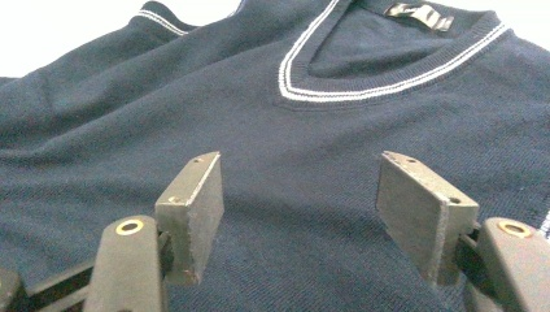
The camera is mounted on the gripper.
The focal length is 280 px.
**Question:** Estimate the camera's range to the surface at (x=267, y=122).
**Answer:** 21.2 centimeters

**Question:** What depth would a depth sensor at the camera report for the surface at (x=114, y=141)?
**Answer:** 20.5 centimeters

**Question:** What's the depth of the surface at (x=286, y=143) in this frame?
**Answer:** 20.3 centimeters

**Question:** Is the camera closer to the surface at (x=232, y=51) than to the surface at (x=208, y=131)? True or false?
**Answer:** false

**Question:** I want the one farther from the camera, the surface at (x=328, y=250) or the surface at (x=457, y=252).
**Answer:** the surface at (x=328, y=250)

